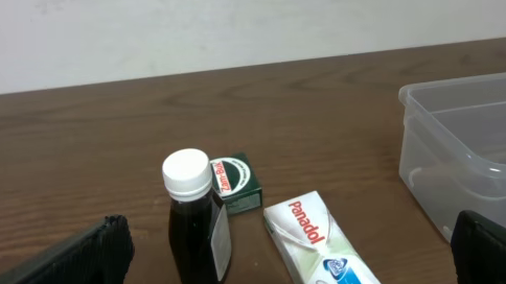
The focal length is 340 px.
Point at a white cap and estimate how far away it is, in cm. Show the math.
Position in the image: (187, 168)
Edge pixels: (181, 151), (193, 199)
Span in the image = √((193 − 181)² + (199 − 151)²) = 49 px
Real span ≈ 3.1 cm
Depth = focal length × real span ÷ span in the image = 340 × 3.1 ÷ 49 = 21.5 cm
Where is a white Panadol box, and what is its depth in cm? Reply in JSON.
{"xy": [328, 270], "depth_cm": 23.3}
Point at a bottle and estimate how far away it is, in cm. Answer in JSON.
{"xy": [199, 233], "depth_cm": 21.9}
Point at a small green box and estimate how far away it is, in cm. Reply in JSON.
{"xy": [237, 188], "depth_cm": 31.3}
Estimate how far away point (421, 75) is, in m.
0.572
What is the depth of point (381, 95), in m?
0.517
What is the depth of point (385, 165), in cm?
37.6
